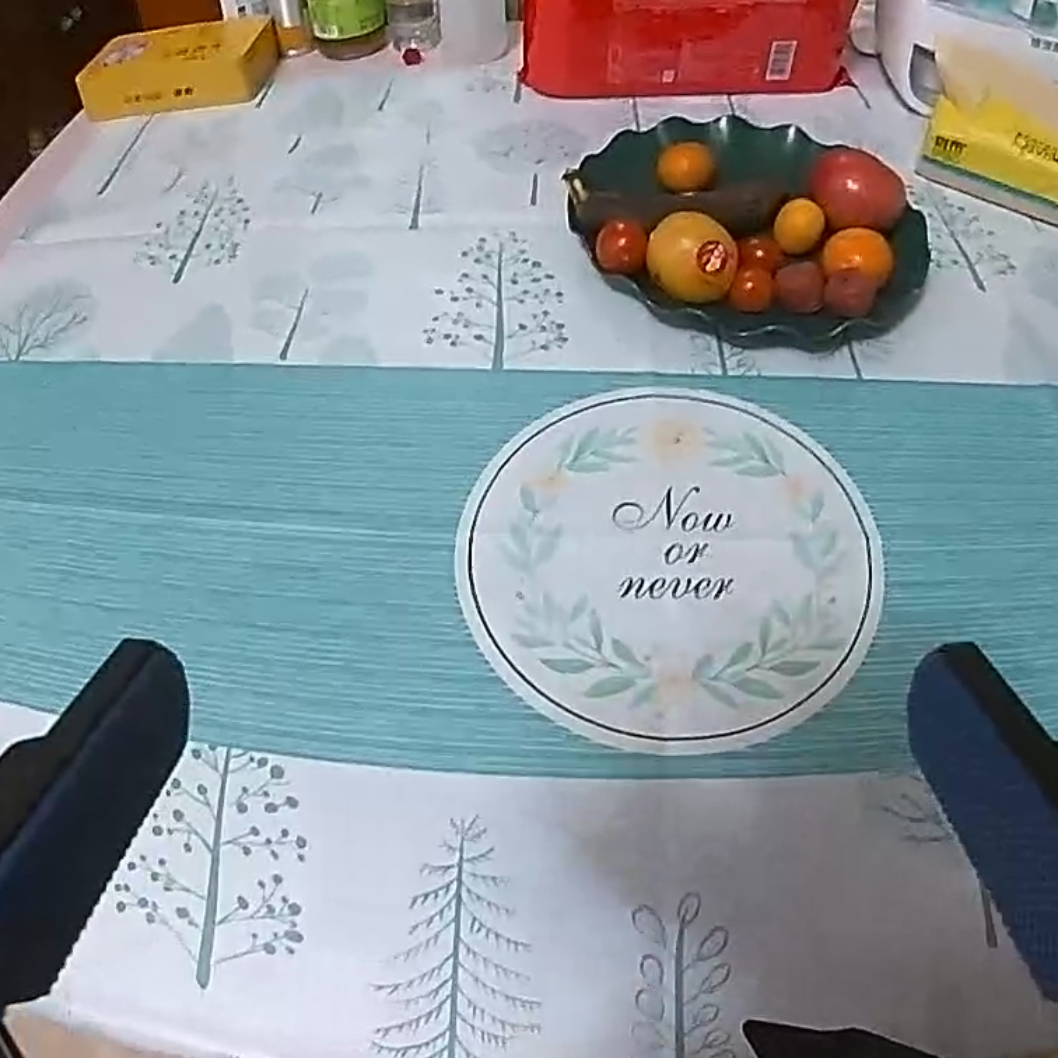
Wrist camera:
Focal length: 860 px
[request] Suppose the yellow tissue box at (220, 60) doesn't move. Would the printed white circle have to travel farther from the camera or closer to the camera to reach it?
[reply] farther
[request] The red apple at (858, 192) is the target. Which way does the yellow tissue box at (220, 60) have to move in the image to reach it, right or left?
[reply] right
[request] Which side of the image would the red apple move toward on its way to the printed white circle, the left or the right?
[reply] left
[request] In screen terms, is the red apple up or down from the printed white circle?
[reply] up
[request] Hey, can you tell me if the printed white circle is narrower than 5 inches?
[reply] nope
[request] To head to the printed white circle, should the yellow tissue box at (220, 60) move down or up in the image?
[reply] down
